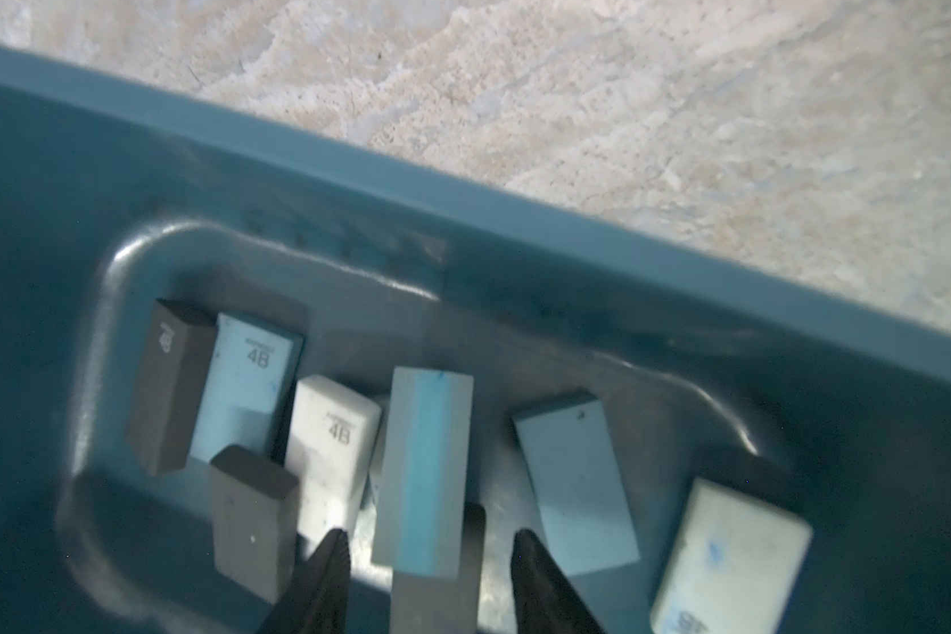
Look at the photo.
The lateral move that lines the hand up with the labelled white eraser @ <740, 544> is 0.081 metres to the right.
